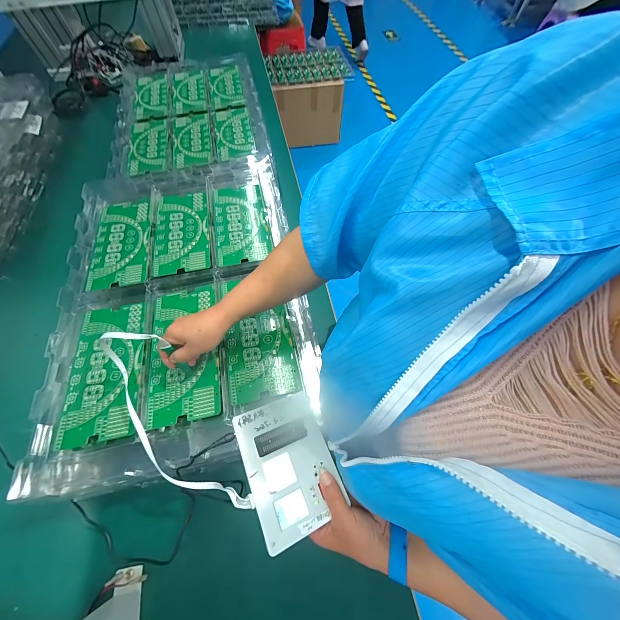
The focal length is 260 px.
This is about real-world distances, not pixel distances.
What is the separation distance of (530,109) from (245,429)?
39.2cm

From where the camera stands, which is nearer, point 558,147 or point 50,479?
point 558,147

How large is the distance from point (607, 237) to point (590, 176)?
0.109 ft

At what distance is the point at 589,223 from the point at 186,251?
1.917 ft

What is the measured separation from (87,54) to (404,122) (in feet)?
4.567

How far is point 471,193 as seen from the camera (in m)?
0.170

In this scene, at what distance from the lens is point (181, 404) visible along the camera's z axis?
0.418 m

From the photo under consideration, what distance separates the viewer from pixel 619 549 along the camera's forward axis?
0.118 meters

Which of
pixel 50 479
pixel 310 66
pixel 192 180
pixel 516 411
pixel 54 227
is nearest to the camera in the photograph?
pixel 516 411

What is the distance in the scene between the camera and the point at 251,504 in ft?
1.021

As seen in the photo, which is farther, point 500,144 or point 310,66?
point 310,66

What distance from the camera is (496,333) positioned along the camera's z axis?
165mm

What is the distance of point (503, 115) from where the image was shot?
0.152 metres

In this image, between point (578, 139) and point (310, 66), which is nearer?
point (578, 139)

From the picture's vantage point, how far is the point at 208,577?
432 millimetres

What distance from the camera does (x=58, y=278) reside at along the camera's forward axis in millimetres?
750

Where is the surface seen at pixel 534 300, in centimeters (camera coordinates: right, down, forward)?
(13.0, -0.6, 15.2)

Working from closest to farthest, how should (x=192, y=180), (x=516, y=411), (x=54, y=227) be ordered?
(x=516, y=411) < (x=192, y=180) < (x=54, y=227)

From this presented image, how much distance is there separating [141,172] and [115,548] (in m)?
0.816

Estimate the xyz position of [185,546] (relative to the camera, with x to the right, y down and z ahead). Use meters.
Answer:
(-0.207, 0.392, 0.437)

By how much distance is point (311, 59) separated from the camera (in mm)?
1560

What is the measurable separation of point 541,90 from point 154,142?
91.2 centimetres

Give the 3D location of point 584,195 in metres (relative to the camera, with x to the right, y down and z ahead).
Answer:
(0.144, -0.060, 0.138)
